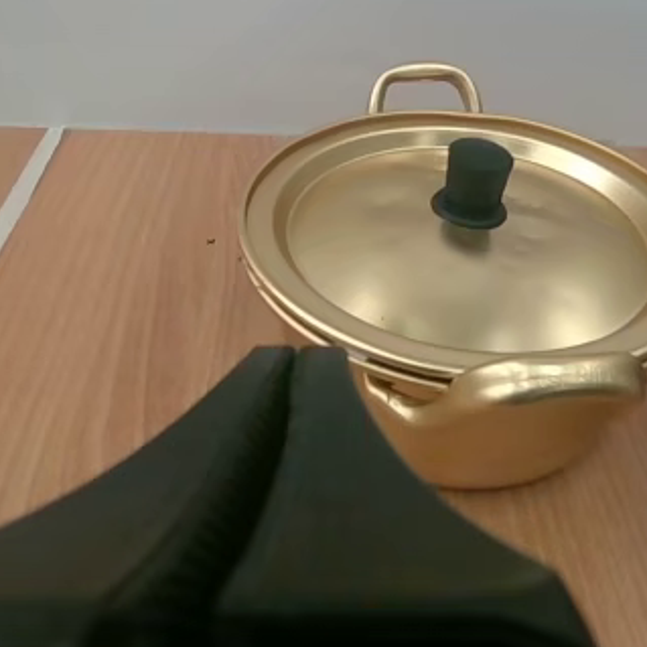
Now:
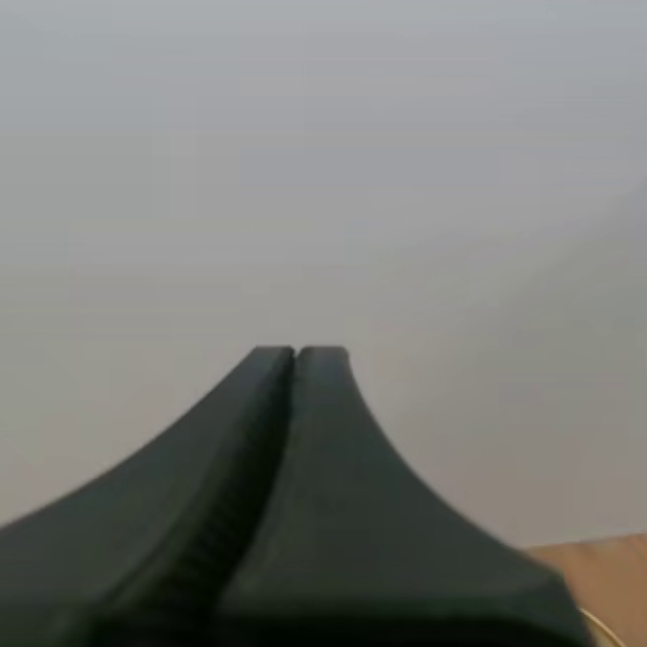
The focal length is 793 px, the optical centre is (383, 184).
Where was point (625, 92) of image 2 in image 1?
out of view
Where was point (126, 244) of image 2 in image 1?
out of view
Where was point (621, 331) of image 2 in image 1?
out of view
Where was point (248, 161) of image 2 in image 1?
out of view
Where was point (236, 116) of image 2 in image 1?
out of view
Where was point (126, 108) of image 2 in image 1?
out of view
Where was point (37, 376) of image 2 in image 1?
out of view
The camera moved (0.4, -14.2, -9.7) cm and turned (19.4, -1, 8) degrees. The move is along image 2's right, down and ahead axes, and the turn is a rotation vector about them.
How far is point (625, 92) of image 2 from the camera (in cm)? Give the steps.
In image 1: out of view, so can't triangulate
Depth ~ 51.4 cm
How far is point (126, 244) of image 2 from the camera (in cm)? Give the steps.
In image 1: out of view, so can't triangulate
Depth ~ 50.4 cm
